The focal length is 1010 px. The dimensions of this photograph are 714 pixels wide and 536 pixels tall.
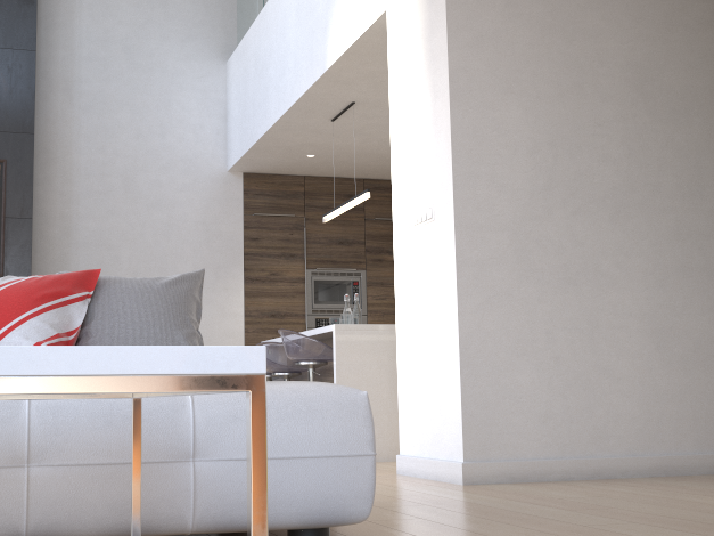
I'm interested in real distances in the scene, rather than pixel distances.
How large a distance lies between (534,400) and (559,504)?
1.08 metres

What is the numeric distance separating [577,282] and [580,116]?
0.81 m

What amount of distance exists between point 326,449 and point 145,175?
6.76 meters

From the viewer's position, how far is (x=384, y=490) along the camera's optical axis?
428cm

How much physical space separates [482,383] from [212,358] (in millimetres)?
3567

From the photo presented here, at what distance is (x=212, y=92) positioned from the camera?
369 inches

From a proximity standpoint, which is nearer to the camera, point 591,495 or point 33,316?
point 33,316

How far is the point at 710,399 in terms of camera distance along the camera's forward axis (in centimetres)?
503

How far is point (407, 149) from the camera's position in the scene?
5231 mm

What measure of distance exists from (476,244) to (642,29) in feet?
4.89

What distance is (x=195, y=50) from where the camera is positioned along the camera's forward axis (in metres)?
9.37

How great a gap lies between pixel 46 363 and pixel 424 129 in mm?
4073

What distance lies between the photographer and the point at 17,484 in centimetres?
243

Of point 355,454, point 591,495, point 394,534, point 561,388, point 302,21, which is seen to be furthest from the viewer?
point 302,21

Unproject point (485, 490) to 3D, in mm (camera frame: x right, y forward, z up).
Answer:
(530, 4228, -921)

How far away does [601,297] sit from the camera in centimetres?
490

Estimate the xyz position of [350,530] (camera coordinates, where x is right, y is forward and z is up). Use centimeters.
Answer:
(-2, 299, -77)

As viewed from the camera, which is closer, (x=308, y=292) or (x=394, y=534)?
(x=394, y=534)

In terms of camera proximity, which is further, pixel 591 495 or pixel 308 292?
pixel 308 292

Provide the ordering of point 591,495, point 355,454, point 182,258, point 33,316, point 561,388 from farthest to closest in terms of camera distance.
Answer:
point 182,258 > point 561,388 > point 591,495 > point 33,316 > point 355,454

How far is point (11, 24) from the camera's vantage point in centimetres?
852

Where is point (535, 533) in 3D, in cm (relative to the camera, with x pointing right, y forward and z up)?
(50, 290, -75)

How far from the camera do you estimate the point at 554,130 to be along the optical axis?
4928mm
